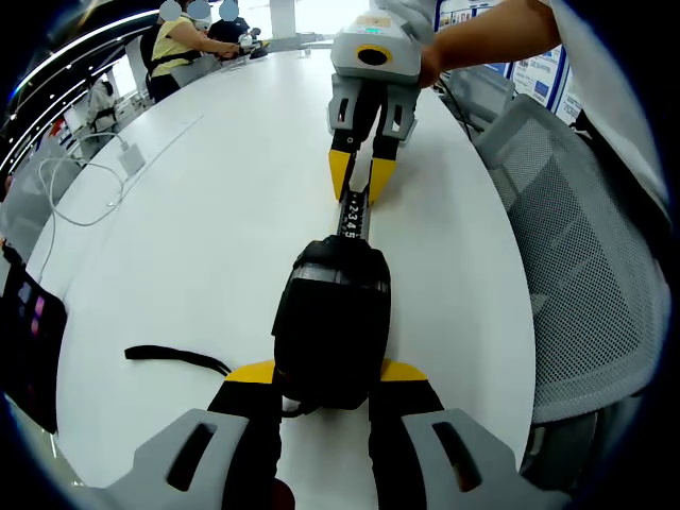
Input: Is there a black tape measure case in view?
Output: Yes
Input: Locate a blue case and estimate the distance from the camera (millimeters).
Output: Not in view
